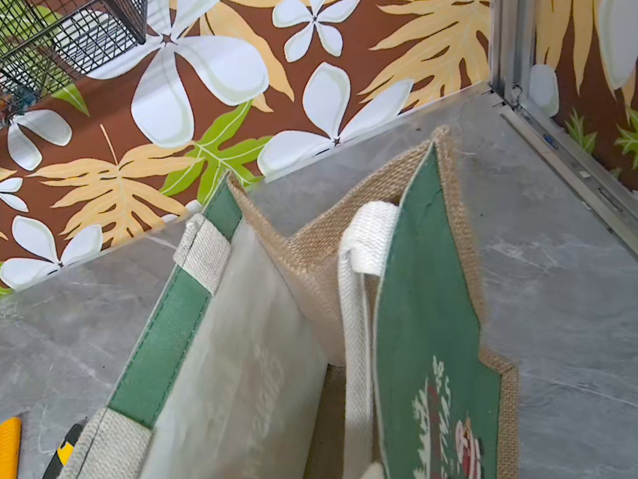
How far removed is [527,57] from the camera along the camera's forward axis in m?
0.63

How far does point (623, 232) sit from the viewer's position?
18.05 inches

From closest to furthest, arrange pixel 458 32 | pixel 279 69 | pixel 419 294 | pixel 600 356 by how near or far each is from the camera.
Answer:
pixel 419 294 → pixel 600 356 → pixel 279 69 → pixel 458 32

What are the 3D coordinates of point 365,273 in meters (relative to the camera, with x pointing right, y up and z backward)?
(0.019, -0.016, -0.214)

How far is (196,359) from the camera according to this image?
0.800 feet

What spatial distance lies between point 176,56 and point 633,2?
0.43 m

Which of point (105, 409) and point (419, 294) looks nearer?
point (105, 409)

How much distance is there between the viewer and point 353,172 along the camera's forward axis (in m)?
0.60

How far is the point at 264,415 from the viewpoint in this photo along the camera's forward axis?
0.30 m

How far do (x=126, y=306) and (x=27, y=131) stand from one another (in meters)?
0.26

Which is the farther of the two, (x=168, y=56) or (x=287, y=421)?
(x=168, y=56)

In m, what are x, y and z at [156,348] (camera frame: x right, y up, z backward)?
(-0.091, -0.057, -0.223)

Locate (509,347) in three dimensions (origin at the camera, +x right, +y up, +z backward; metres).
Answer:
(0.155, -0.088, -0.413)

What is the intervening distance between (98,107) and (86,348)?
306 millimetres

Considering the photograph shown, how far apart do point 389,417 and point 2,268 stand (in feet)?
2.45

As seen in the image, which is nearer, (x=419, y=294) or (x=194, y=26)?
(x=419, y=294)

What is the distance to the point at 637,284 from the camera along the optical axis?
1.395 feet

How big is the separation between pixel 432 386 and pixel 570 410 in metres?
0.19

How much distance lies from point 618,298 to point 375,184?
282 mm

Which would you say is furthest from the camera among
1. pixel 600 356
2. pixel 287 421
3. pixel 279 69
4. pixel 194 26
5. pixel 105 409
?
pixel 279 69

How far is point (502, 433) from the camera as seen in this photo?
36.3 cm

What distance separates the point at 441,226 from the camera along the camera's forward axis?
0.27 meters

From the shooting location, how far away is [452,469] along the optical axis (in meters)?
0.25
